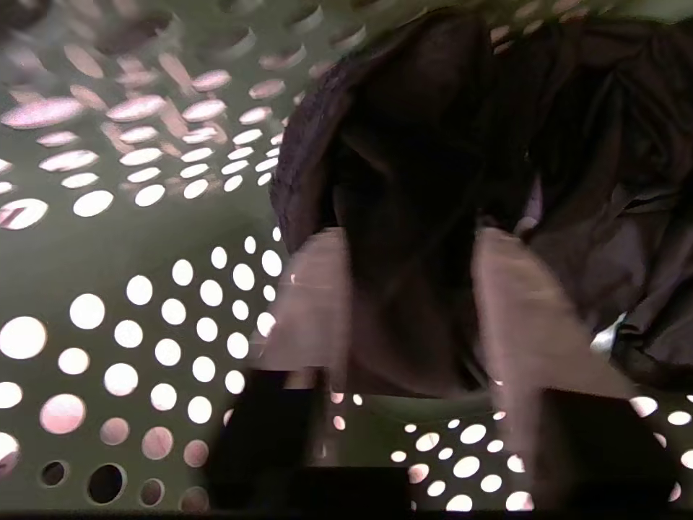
Estimate the camera's range to pixel [98, 425]. Tell me briefly.

Maybe 23.2cm.

Give me the direct distance from pixel [133, 308] to pixel [91, 391]. Tell me briefly.

Roughly 4.6cm.

Does pixel [691, 223] appear deeper in the image than pixel [154, 286]? Answer yes or no.

no

Let me check the distance from pixel [612, 174] to pixel [691, 223]. Tell me briefly.

Close to 5.3cm.

Estimate, in the real 3D scene, the distance from pixel [118, 219] to pixel [154, 286]. Tell me briefly.

They're about 4.6cm apart.

How far back from the lens is pixel [133, 308]? Tell me briefly.

Around 25.8cm.

what depth is pixel [91, 391] at
Tell me briefly.

Somewhere near 23.3cm.

How much distance separates the camera from pixel [118, 219]? Tell me briefly.

Pixel [118, 219] sits about 23.9cm away.

